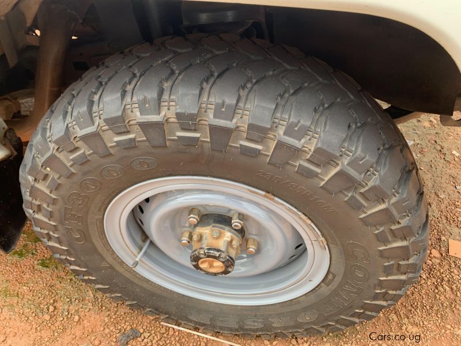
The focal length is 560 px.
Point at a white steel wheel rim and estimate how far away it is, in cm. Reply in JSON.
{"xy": [218, 200], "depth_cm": 107.8}
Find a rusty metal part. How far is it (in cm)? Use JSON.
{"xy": [215, 244], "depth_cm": 113.7}
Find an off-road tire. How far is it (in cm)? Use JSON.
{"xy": [236, 143], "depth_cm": 94.9}
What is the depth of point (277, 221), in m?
1.10
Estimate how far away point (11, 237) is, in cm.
132.8
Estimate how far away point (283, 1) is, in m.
0.79
